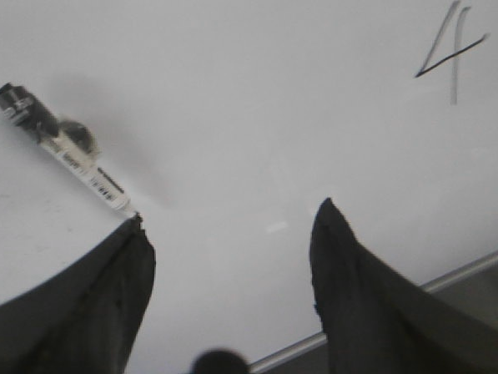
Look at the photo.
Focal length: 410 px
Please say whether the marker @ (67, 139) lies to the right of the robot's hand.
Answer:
No
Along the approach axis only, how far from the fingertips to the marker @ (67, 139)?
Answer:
Roughly 0.17 metres
